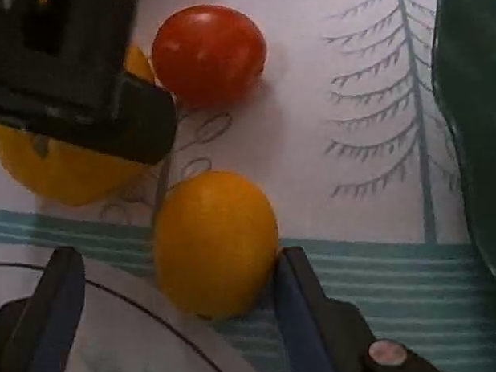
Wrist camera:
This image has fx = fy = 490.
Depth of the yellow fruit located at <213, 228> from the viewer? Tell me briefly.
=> Around 11.1 cm.
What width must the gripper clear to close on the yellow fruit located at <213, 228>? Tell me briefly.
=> My estimate is 3.0 cm.
